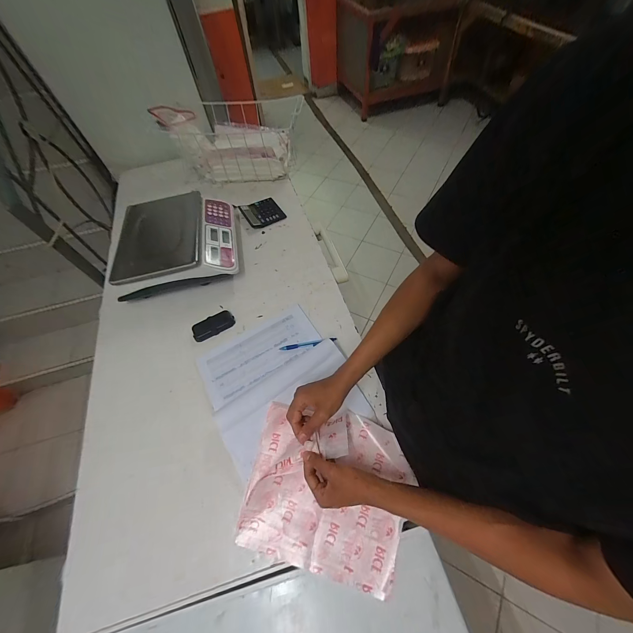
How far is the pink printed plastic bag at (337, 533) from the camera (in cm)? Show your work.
Edge pixels: (352, 412), (309, 571)
True span ≈ 30.1 cm
Span in the image = √((352 - 309)² + (571 - 412)²) = 165 px
Focal length ≈ 280 px
Distance = focal length × true span / span in the image = 280 × 30.1 / 165 = 51.1 cm
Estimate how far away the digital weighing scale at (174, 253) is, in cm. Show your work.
Edge pixels: (108, 273), (239, 243)
True span ≈ 40.4 cm
Span in the image = √((239 - 108)² + (273 - 243)²) = 134 px
Distance = focal length × true span / span in the image = 280 × 40.4 / 134 = 84.4 cm
